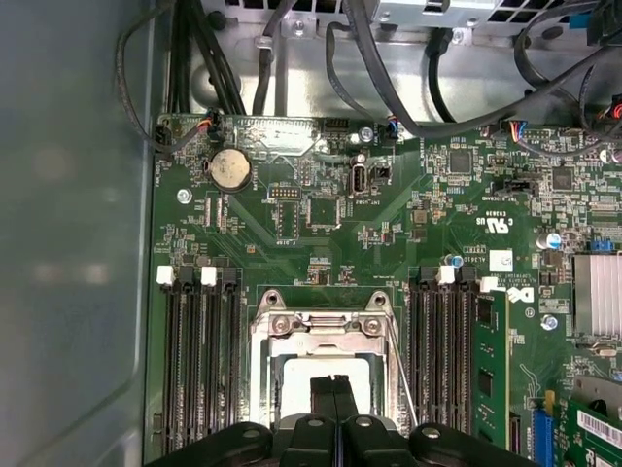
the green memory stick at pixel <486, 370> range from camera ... 18.5 cm
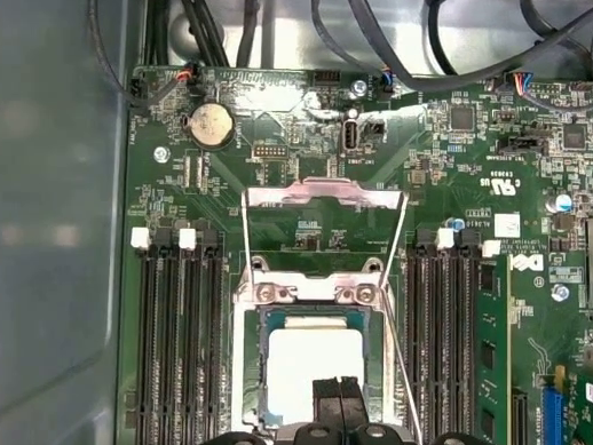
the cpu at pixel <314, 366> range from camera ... 20.7 cm
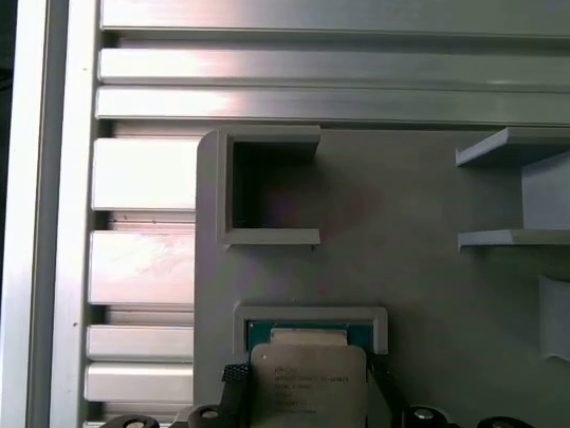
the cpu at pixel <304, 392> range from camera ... 15.0 cm
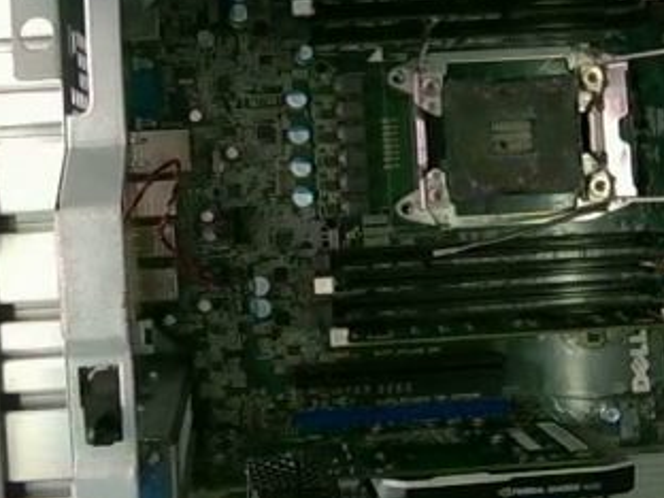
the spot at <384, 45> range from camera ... 35.9 cm
